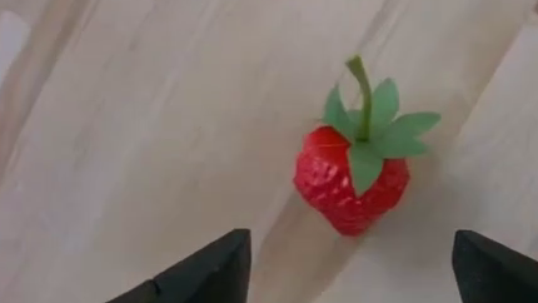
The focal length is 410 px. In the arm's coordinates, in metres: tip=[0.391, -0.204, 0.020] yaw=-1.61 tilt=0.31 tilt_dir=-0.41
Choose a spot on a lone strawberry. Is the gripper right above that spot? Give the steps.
Lone strawberry: at (353, 177)
Spot straight below the gripper: (348, 235)
Error right in the image ≈ -0.004 m
Error up in the image ≈ 0.021 m
Image right, in the arm's axes = (cos(yaw), sin(yaw)) = (cos(-1.61), sin(-1.61)) = (-0.039, -0.999)
Image up, in the arm's axes = (-sin(yaw), cos(yaw)) = (0.999, -0.039)
Move = error right · image right + error up · image up = -0.004 · (-0.039, -0.999) + 0.021 · (0.999, -0.039) = (0.021, 0.003) m
Target = tip + move = (0.391, -0.204) + (0.021, 0.003) = (0.412, -0.201) m
Distance to move = √(0.021² + 0.003²) = 0.021 m
Lined up (within 0.02 m)? 0.021 ≥ 0.02, so no
